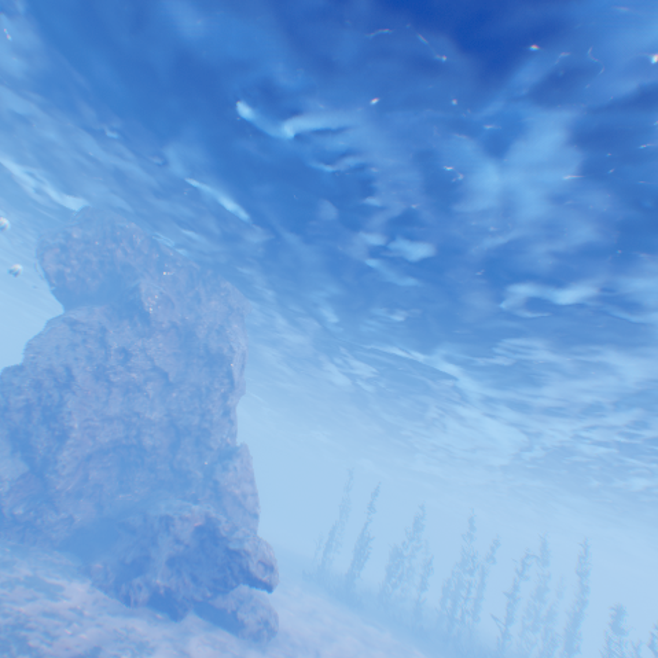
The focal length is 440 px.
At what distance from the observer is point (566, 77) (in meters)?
8.17

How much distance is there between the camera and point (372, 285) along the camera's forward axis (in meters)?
16.8

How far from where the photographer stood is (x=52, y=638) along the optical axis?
29.0 ft

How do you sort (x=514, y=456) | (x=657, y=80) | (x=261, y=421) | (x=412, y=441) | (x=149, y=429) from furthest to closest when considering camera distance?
1. (x=261, y=421)
2. (x=412, y=441)
3. (x=514, y=456)
4. (x=149, y=429)
5. (x=657, y=80)

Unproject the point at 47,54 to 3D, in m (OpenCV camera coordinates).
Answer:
(-7.60, -7.35, 11.49)

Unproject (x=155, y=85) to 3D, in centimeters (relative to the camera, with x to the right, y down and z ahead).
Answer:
(-452, -626, 1128)

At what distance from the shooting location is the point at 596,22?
7.33 m

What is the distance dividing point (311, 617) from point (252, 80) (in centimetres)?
2128

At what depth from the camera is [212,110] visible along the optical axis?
37.5ft

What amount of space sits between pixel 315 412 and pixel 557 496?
22.0m

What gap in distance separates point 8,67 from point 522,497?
4947 cm

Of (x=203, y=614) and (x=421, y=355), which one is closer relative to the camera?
(x=203, y=614)

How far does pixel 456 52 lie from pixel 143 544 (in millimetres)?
15891

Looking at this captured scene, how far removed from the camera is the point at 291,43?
29.9 ft

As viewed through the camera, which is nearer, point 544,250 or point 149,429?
point 544,250

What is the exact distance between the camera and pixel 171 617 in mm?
12739

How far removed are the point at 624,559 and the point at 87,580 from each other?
67197 mm

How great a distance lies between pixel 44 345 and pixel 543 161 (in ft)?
54.0

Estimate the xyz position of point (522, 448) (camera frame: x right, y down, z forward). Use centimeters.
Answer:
(1235, 781, 2930)

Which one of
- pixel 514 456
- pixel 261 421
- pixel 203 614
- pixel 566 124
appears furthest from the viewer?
pixel 261 421

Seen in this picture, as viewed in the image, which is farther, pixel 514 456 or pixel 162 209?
pixel 514 456

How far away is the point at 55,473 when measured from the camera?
1408 centimetres

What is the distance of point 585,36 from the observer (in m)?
7.53
